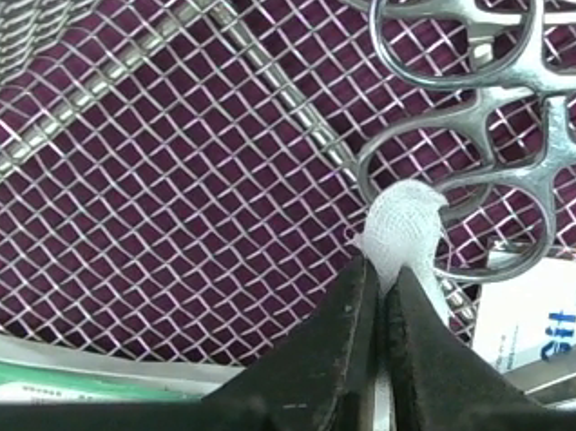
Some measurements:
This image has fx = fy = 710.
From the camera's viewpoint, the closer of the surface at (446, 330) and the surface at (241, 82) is the surface at (446, 330).
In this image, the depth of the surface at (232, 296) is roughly 6.6 inches.
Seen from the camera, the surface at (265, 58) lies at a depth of 5.6 inches.
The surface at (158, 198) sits 6.3 inches from the camera.
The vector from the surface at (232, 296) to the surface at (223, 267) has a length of 0.3 inches.
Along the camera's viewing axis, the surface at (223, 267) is 6.5 inches out.
